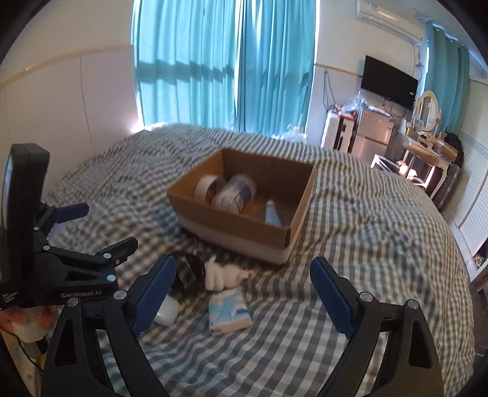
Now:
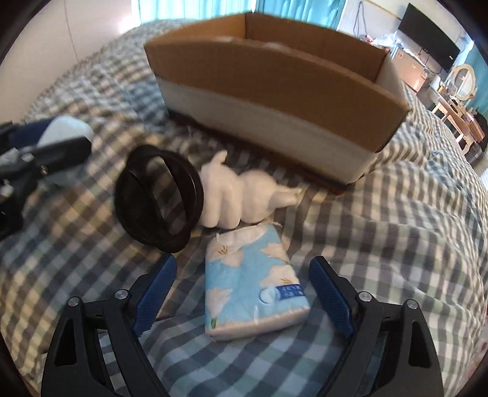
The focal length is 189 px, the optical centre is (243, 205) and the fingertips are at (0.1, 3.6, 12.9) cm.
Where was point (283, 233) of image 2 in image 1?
[247, 292]
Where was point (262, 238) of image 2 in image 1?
[233, 294]
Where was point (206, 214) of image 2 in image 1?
[207, 284]
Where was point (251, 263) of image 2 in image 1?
[227, 303]
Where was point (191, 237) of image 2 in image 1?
[201, 297]
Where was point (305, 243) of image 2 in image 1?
[259, 296]
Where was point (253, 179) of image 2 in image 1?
[228, 268]
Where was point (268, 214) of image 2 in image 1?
[238, 283]
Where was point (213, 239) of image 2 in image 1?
[212, 297]
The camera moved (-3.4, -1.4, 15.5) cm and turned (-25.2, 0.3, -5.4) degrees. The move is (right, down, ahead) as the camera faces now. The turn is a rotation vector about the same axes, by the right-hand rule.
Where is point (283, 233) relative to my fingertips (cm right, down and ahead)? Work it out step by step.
Match in image 1: (247, 292)
Lens distortion: small
Without the rotation = (247, 292) rotated by (25.2, -0.3, 5.4) degrees = (242, 203)
Disparity in x = 242 - 283 = -41 px
Pixels from centre = 242 - 243 = -1 px
Depth = (focal length * move right - pixels from centre * move ahead) / disparity = (189 * (-3.4) - (-1) * 15.5) / (-41) = (-642.6 - (-15.5)) / (-41) = -627.1 / (-41) = 15.3 cm
Right of the camera = (x - centre x) * depth / focal length = (283 - 243) * 15.3 / 189 = 3.2 cm
Down from the camera = (y - centre y) * depth / focal length = (233 - 205) * 15.3 / 189 = 2.3 cm
From the fingertips = (right, down, depth) - fingertips = (3.2, 2.3, 15.3) - (0.1, 3.6, 12.9) = (3.1, -1.3, 2.4) cm
Between the fingers? no
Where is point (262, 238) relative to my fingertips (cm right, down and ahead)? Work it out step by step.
Match in image 1: (233, 294)
Lens distortion: too large to triangulate
Estimated depth ~ 11.9 cm
Right of the camera = (x - centre x) * depth / focal length = (262 - 243) * 11.9 / 189 = 1.2 cm
Down from the camera = (y - centre y) * depth / focal length = (238 - 205) * 11.9 / 189 = 2.1 cm
From the fingertips = (right, down, depth) - fingertips = (1.2, 2.1, 11.9) - (0.1, 3.6, 12.9) = (1.1, -1.5, -1.0) cm
Between the fingers? maybe
